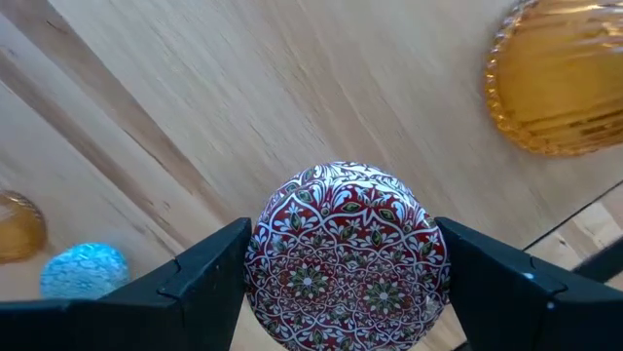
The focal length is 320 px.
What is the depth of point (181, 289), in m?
0.060
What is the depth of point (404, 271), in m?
0.082
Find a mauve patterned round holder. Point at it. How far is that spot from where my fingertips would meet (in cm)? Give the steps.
Where the fingertips would meet: at (347, 230), depth: about 10.9 cm
Mauve patterned round holder: at (347, 264), depth: about 8.2 cm
Ahead = object depth - fingertip depth = 8.2 - 10.9 = -2.7 cm
Right of the fingertips: about -0.3 cm
Down from the fingertips: about 0.4 cm
Straight-line distance = sqrt(ahead^2 + right^2 + down^2) = sqrt((-2.7)^2 + (-0.3)^2 + 0.4^2) = 2.7 cm
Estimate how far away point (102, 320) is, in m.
0.040
